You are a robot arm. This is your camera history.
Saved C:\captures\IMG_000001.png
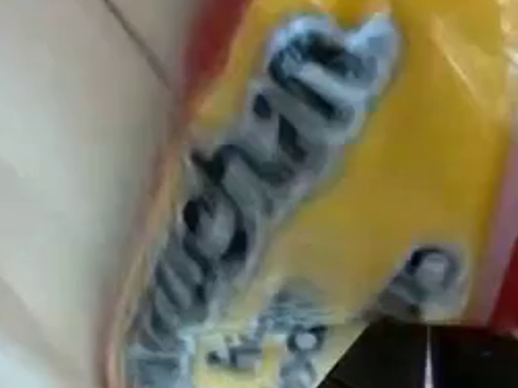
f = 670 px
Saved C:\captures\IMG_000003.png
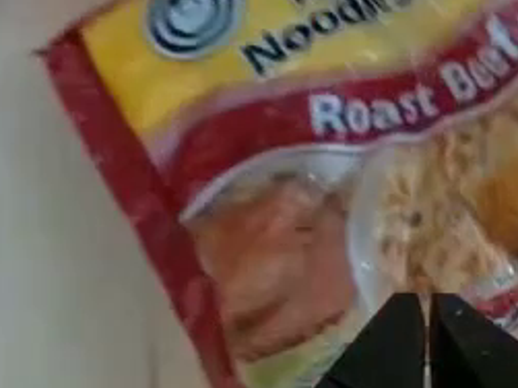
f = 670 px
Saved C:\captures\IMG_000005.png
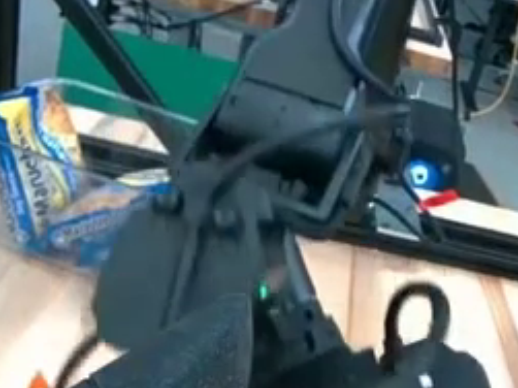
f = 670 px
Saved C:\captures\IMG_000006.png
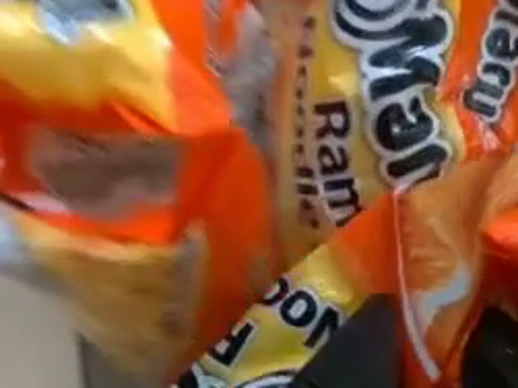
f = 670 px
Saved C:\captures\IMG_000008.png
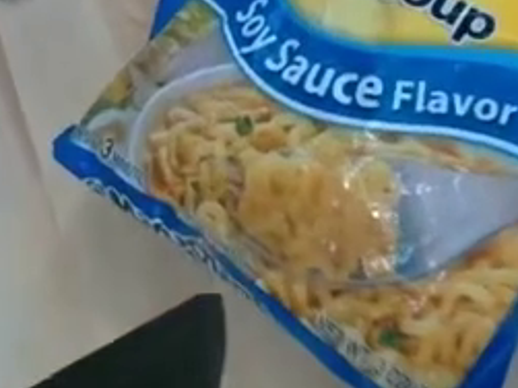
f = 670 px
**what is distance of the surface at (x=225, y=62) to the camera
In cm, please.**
16.9 centimeters.

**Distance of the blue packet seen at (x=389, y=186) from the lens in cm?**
13.5 centimeters.

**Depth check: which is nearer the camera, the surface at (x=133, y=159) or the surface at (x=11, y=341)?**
The surface at (x=133, y=159).

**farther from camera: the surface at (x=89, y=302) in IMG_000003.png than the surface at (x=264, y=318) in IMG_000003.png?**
Yes.

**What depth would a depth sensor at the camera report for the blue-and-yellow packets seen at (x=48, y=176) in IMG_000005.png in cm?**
56.1 centimeters.

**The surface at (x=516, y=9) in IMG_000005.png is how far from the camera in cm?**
367.3 centimeters.

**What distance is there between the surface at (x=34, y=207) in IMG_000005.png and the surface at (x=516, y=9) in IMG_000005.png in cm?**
366.3 centimeters.

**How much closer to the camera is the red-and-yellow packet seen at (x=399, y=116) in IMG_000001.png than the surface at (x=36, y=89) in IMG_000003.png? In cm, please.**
10.8 centimeters.

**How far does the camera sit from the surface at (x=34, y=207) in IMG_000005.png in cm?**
57.5 centimeters.

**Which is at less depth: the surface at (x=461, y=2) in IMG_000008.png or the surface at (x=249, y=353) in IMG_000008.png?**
The surface at (x=461, y=2) in IMG_000008.png.

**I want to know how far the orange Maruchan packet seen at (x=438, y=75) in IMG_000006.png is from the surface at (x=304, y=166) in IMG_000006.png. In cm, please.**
2.7 centimeters.

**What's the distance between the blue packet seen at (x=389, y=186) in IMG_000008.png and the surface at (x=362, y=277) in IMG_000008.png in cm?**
1.9 centimeters.

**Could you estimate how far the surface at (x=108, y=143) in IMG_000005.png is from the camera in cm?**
75.5 centimeters.

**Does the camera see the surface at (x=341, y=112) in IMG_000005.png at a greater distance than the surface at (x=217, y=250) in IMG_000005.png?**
Yes.

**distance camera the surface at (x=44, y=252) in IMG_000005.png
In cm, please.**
58.4 centimeters.

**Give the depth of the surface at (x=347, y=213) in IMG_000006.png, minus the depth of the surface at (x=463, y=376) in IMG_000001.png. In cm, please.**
3.5 centimeters.

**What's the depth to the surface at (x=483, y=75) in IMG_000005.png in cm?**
403.7 centimeters.

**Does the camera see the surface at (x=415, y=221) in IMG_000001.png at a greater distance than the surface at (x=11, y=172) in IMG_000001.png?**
No.

